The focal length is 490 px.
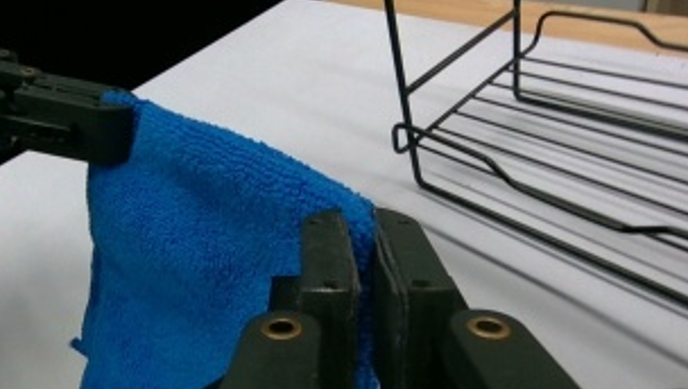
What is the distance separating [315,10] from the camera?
563 mm

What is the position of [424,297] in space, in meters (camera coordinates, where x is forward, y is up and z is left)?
(0.077, -0.016, -0.012)

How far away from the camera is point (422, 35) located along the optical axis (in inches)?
17.87

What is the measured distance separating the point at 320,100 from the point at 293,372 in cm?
36.4

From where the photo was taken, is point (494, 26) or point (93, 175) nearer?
point (93, 175)

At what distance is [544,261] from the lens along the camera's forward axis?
0.802ft

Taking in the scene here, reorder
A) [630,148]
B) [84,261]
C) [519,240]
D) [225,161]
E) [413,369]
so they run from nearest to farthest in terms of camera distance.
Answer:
1. [413,369]
2. [225,161]
3. [519,240]
4. [630,148]
5. [84,261]

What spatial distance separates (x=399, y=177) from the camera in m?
0.315

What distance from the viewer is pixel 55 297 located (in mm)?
299

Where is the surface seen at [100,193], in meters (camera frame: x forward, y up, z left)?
(0.189, 0.000, 0.096)

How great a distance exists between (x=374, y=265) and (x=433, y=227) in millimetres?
183

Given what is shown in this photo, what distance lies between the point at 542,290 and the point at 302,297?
0.187m

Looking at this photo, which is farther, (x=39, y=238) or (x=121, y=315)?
(x=39, y=238)

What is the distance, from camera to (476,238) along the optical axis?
26.5cm

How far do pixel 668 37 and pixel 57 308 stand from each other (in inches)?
18.94

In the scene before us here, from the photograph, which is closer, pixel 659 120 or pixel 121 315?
pixel 121 315

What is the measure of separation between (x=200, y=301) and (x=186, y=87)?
366mm

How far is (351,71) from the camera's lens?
1.424ft

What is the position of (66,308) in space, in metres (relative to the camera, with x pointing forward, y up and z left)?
(0.290, -0.071, 0.171)

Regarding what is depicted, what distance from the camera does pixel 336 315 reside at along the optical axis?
0.250ft

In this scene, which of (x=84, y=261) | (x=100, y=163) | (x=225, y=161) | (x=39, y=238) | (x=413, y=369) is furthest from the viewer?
(x=39, y=238)

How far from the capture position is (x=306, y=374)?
0.060 meters

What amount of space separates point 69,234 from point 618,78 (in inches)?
15.70
